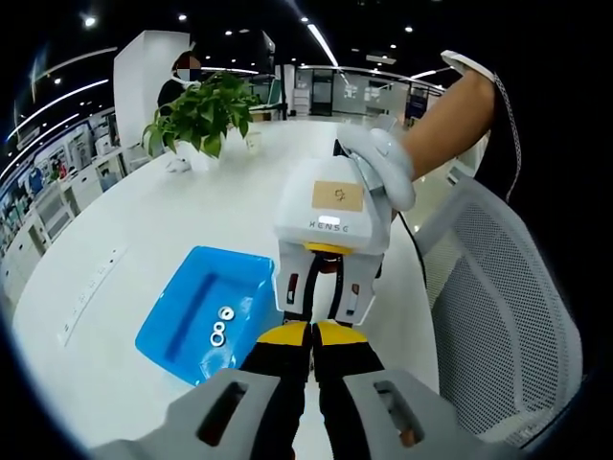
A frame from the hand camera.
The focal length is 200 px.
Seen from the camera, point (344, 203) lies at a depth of 97 millimeters.
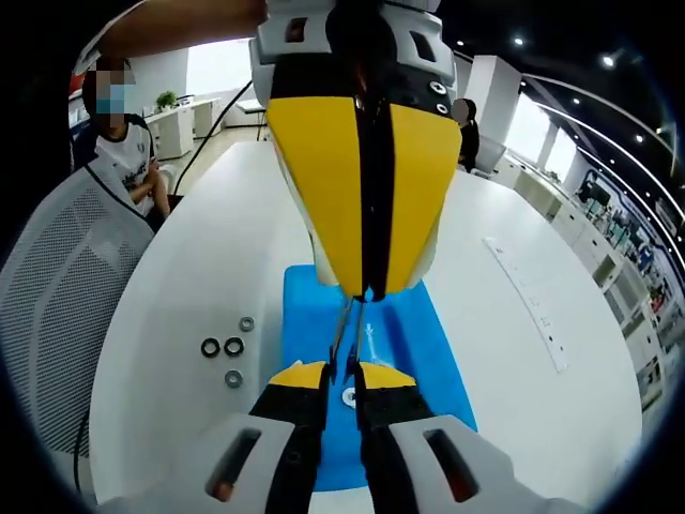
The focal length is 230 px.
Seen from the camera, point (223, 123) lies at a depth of 3261 millimeters.
